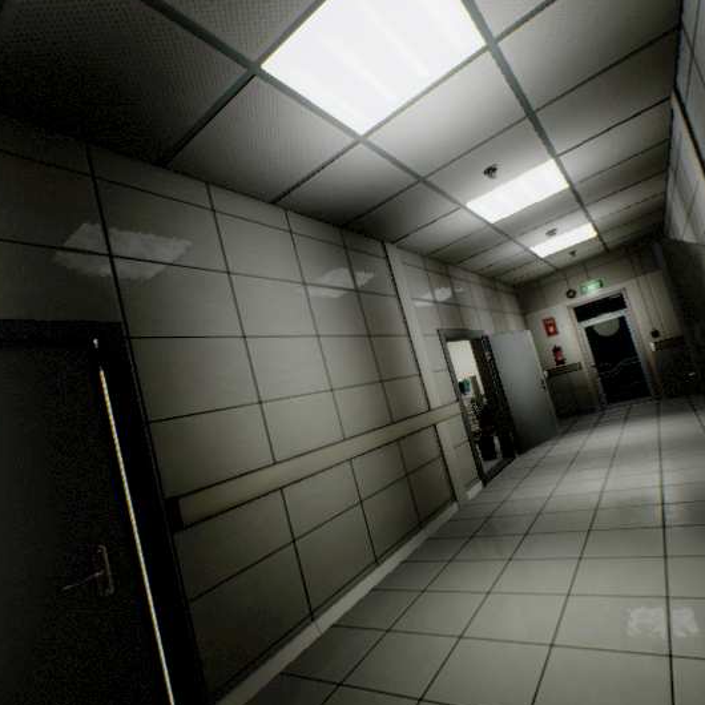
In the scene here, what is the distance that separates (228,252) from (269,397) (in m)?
1.12

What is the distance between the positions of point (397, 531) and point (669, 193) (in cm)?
591

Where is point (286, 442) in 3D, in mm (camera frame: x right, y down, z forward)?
(-476, 662, 3096)

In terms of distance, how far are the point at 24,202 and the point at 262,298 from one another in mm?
1510

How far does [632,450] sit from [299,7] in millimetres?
5764

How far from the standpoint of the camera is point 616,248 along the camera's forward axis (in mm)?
8878

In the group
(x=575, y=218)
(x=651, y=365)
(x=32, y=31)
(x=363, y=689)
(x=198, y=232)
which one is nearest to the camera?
(x=32, y=31)

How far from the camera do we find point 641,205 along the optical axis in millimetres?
6477

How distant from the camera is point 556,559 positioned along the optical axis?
9.59ft

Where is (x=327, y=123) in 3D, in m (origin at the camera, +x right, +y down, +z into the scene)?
(-0.16, -1.53, 2.94)

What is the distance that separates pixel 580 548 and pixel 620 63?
11.5ft

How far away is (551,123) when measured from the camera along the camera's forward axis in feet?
11.9

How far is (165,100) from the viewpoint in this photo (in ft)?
7.98

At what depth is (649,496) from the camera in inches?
142

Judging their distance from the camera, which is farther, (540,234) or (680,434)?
(540,234)

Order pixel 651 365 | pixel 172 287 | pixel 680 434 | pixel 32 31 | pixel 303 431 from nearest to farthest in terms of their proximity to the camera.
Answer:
1. pixel 32 31
2. pixel 172 287
3. pixel 303 431
4. pixel 680 434
5. pixel 651 365

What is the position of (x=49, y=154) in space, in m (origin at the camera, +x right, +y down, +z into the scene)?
(-1.63, -1.06, 2.41)

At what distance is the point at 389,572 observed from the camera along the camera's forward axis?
351 cm

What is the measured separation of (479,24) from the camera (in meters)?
2.48

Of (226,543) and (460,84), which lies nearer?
(226,543)

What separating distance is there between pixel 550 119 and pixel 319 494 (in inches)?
140

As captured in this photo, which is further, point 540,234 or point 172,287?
point 540,234

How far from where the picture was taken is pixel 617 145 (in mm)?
4338
